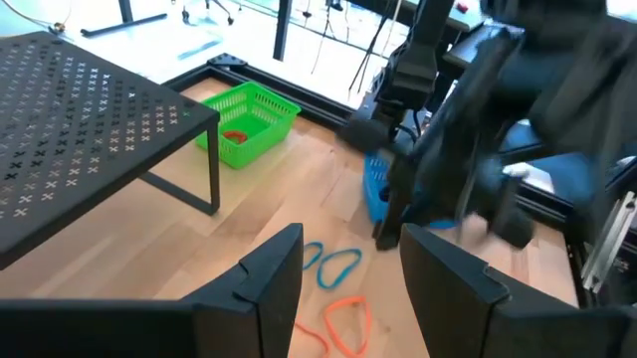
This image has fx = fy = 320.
[request] Need depth of pixel (241, 57) from the camera. [cm] Just the number.
[reply] 70.8
[request] Which sits in front relative to the camera, pixel (51, 132) or pixel (343, 271)?
[reply] pixel (51, 132)
[request] Depth estimate for pixel (307, 44), please. [cm] Just the number.
[reply] 277.7
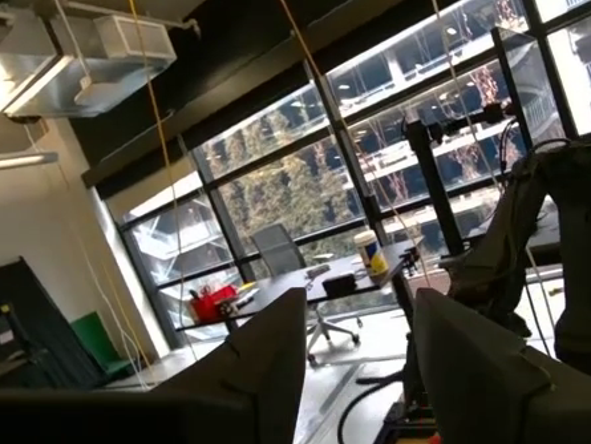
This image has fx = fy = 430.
[request] Need depth of pixel (76, 249) from the camera. [cm] Just the number.
[reply] 490.5
[request] Which sits in front relative to the camera, pixel (349, 96) or pixel (73, 132)?
[reply] pixel (349, 96)
[request] Depth estimate for pixel (101, 352), please. [cm] Just the number.
[reply] 489.9
